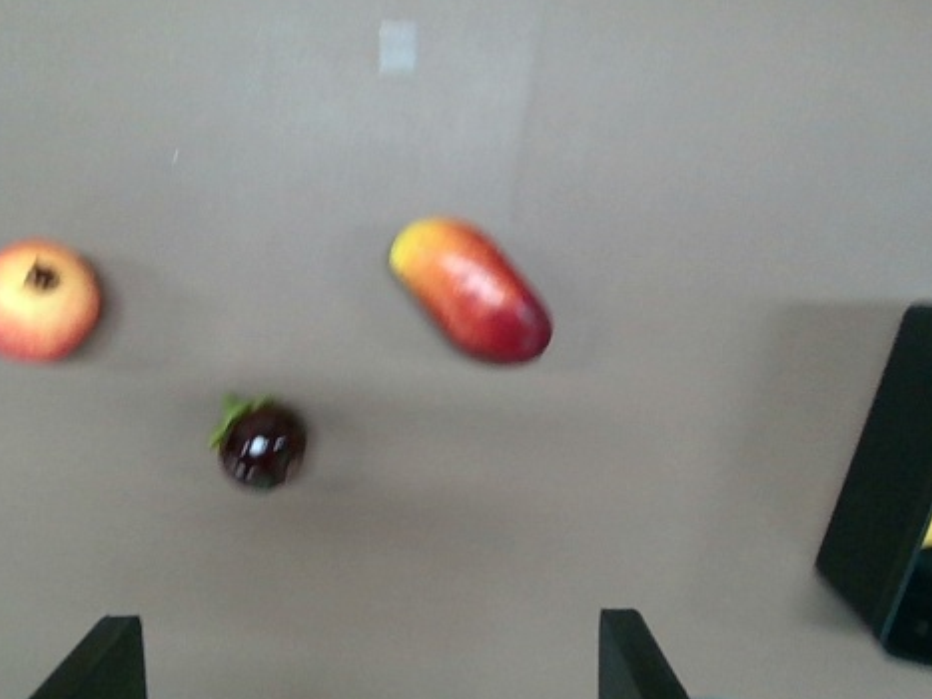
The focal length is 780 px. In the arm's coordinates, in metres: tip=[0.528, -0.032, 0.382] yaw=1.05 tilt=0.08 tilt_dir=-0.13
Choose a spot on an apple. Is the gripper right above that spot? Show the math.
Apple: pixel (34, 290)
Going straight down, the gripper lands at: (395, 339)
Gap right in the picture ≈ -0.219 m
Gap up in the picture ≈ 0.046 m
Picture right, in the arm's axes = (cos(yaw), sin(yaw)) = (cos(1.05), sin(1.05)) = (0.498, 0.867)
Picture up, in the arm's axes = (-sin(yaw), cos(yaw)) = (-0.867, 0.498)
Move = gap right · picture right + gap up · picture up = -0.219 · (0.498, 0.867) + 0.046 · (-0.867, 0.498) = (-0.149, -0.167) m
Target = tip + move = (0.528, -0.032) + (-0.149, -0.167) = (0.379, -0.199) m
Distance to move = √((-0.149)² + (-0.167)²) = 0.224 m
Lined up (within 0.02 m)? 0.224 ≥ 0.02, so no
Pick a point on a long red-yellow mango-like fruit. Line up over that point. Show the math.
Long red-yellow mango-like fruit: pixel (452, 268)
Going straight down, the gripper lands at: (395, 339)
Gap right in the picture ≈ 0.038 m
Gap up in the picture ≈ 0.052 m
Picture right, in the arm's axes = (cos(yaw), sin(yaw)) = (cos(1.05), sin(1.05)) = (0.498, 0.867)
Picture up, in the arm's axes = (-sin(yaw), cos(yaw)) = (-0.867, 0.498)
Move = gap right · picture right + gap up · picture up = 0.038 · (0.498, 0.867) + 0.052 · (-0.867, 0.498) = (-0.026, 0.059) m
Target = tip + move = (0.528, -0.032) + (-0.026, 0.059) = (0.502, 0.027) m
Distance to move = √((-0.026)² + 0.059²) = 0.064 m
Lined up before the move (within 0.02 m)? 0.064 ≥ 0.02, so no
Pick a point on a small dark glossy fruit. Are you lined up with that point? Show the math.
Small dark glossy fruit: pixel (262, 434)
Going straight down, the gripper lands at: (395, 339)
Gap right in the picture ≈ -0.090 m
Gap up in the picture ≈ -0.055 m
Picture right, in the arm's axes = (cos(yaw), sin(yaw)) = (cos(1.05), sin(1.05)) = (0.498, 0.867)
Picture up, in the arm's axes = (-sin(yaw), cos(yaw)) = (-0.867, 0.498)
Move = gap right · picture right + gap up · picture up = -0.090 · (0.498, 0.867) + (-0.055) · (-0.867, 0.498) = (0.003, -0.105) m
Target = tip + move = (0.528, -0.032) + (0.003, -0.105) = (0.531, -0.137) m
Distance to move = √(0.003² + (-0.105)²) = 0.105 m
Lined up (within 0.02 m)? 0.105 ≥ 0.02, so no
